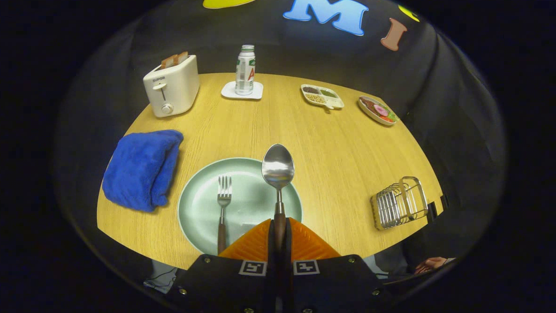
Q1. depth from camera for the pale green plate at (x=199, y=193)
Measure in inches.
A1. Depth: 9.2 in.

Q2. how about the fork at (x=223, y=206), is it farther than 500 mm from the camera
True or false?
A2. False.

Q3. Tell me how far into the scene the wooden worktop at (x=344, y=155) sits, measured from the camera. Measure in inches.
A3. I'd say 14.2 in.

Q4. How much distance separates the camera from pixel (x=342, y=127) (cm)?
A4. It's roughly 43.1 cm from the lens.

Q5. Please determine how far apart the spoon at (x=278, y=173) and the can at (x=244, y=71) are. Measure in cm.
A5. approx 37.0 cm

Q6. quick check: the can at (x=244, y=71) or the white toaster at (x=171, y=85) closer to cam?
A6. The white toaster is closer to the camera.

